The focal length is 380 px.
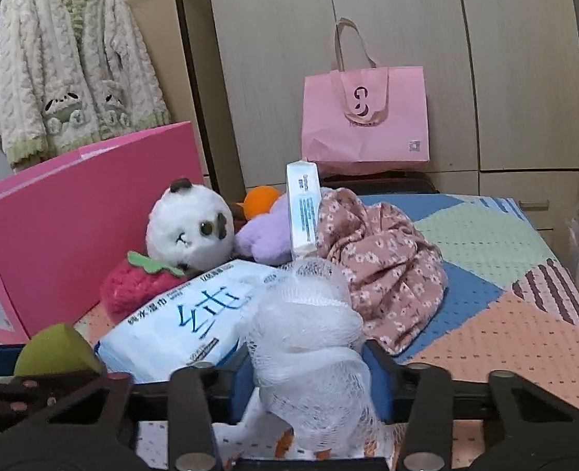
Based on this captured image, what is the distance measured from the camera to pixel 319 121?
955 millimetres

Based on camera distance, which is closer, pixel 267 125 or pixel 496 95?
pixel 496 95

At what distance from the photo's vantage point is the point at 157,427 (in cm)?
15.5

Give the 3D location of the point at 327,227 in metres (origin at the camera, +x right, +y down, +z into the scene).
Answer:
(0.022, -0.004, 0.220)

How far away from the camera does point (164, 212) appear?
0.271 metres

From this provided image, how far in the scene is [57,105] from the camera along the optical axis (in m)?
0.899

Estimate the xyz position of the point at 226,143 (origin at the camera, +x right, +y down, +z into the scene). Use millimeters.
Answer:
(-216, -315, 1295)

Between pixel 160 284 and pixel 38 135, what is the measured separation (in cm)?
90.1

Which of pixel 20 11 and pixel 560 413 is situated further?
pixel 20 11

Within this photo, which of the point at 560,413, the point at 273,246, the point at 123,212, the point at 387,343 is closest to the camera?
the point at 560,413

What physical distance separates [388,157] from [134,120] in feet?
2.615

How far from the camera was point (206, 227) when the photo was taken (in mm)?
271

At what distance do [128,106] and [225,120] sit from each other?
1.123 feet

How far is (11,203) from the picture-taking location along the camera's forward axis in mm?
207

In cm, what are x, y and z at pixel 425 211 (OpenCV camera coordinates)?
(13.0, -2.4, 35.5)

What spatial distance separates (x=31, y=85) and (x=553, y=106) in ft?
4.697

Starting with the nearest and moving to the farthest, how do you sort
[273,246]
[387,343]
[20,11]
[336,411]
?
[336,411], [387,343], [273,246], [20,11]

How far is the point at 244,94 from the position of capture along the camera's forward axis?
108.8 centimetres

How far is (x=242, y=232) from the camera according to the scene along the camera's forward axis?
30.0 centimetres

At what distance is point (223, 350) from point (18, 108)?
1.013 metres

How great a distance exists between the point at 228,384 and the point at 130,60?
1.263 m

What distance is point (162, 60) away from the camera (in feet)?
3.996
